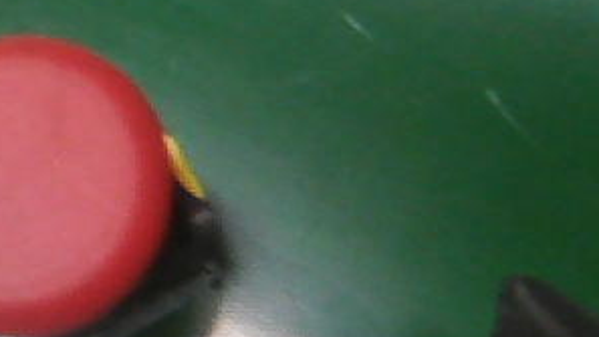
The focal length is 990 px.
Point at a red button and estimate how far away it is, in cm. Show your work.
Position in the image: (25, 168)
Endpoints: (1, 334), (50, 38)
Span in the image = √((50 - 1)² + (334 - 38)²) = 300 px
Actual span ≈ 3.5 cm
Distance from the camera = focal length · actual span / span in the image = 990 · 3.5 / 300 = 11.6 cm
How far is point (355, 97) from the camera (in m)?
0.201
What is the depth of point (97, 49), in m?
0.208
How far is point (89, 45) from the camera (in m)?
0.208
